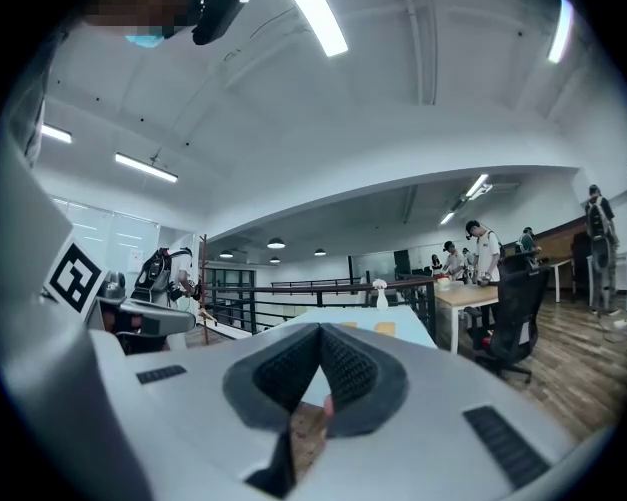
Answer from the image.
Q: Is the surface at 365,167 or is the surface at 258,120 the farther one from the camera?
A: surface at 258,120
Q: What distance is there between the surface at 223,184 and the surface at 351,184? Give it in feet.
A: 11.0
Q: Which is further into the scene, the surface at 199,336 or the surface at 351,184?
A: surface at 199,336
